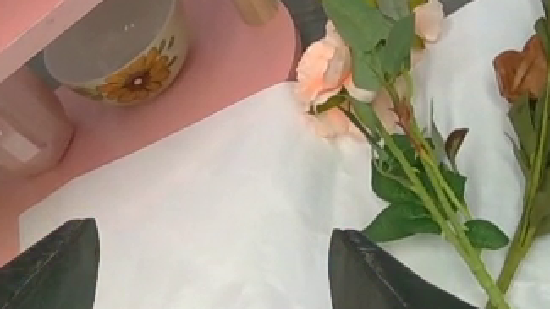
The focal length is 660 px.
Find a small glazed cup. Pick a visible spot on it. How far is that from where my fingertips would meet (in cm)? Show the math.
Where the fingertips would meet: at (209, 245), depth ≈ 14.9 cm
Small glazed cup: at (121, 56), depth ≈ 46.5 cm
Ahead = object depth - fingertip depth = 46.5 - 14.9 = 31.6 cm
Right of the fingertips ≈ -6.8 cm
Down from the fingertips ≈ -9.4 cm
Total distance = sqrt(ahead^2 + right^2 + down^2) = sqrt(31.6^2 + (-6.8)^2 + (-9.4)^2) = 33.7 cm
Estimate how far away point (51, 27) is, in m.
0.353
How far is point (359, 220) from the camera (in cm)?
42.2
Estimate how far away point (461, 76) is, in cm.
44.3
